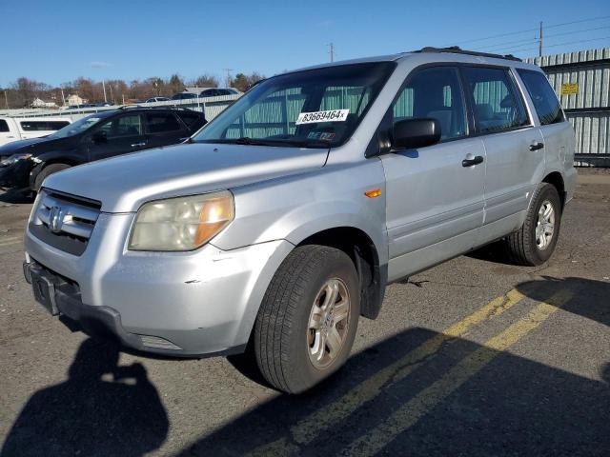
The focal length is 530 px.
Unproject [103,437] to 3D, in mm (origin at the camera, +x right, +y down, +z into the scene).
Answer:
(-975, 1012, 2580)

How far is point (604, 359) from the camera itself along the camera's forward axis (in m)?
3.19

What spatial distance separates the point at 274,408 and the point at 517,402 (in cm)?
126

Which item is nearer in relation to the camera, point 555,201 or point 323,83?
point 323,83

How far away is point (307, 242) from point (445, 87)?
182 centimetres

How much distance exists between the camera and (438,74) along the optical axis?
385 cm

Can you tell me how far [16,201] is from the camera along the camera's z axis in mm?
10578

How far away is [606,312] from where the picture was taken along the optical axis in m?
3.91

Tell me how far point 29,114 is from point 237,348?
30.0 m

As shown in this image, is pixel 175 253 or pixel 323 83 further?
pixel 323 83

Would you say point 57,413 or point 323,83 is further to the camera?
point 323,83

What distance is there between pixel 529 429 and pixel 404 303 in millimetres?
1773

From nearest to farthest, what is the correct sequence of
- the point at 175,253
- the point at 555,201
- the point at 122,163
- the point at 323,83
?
the point at 175,253, the point at 122,163, the point at 323,83, the point at 555,201

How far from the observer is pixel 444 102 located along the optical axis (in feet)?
12.7

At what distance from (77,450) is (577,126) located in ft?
41.0

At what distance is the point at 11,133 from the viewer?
1590 cm

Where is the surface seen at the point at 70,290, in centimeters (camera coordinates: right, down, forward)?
(-117, 31, 265)

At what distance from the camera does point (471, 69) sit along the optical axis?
13.6 ft

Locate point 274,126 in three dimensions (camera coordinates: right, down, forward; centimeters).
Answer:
(-20, -70, 363)

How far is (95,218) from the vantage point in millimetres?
2555

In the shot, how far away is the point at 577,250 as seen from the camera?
5.65m

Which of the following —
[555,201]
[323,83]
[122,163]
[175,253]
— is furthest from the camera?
[555,201]

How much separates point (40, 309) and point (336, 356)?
2.65 m
